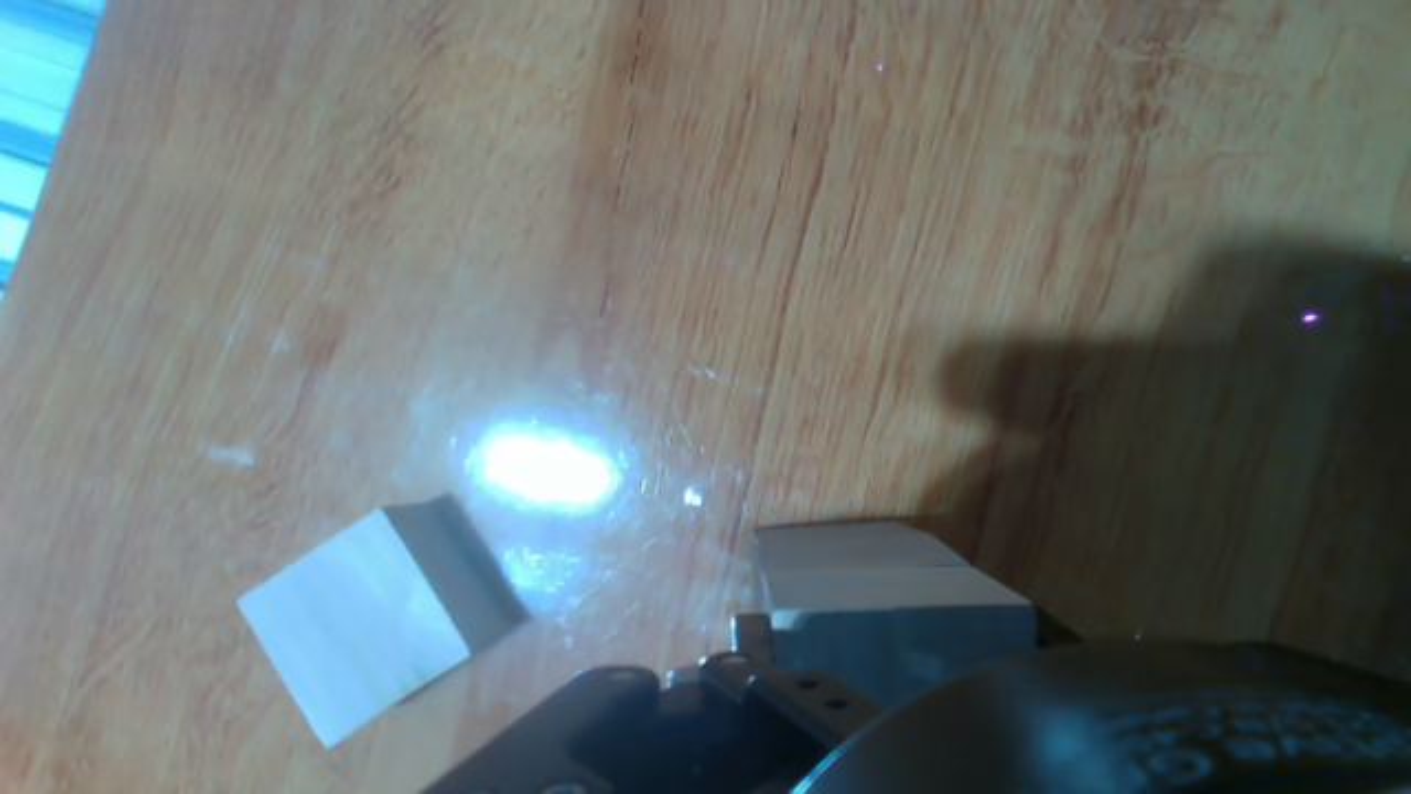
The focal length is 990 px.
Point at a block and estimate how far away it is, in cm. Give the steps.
Position in the image: (384, 607)
Opposite edges: (280, 674), (482, 545)
Span in the image = √((482 − 280)² + (674 − 545)²) = 240 px
Real span ≈ 7.4 cm
Distance from the camera = focal length × real span ÷ span in the image = 990 × 7.4 ÷ 240 = 30.5 cm
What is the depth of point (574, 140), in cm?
34.1
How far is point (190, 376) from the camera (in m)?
0.338
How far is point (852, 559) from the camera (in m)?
0.247
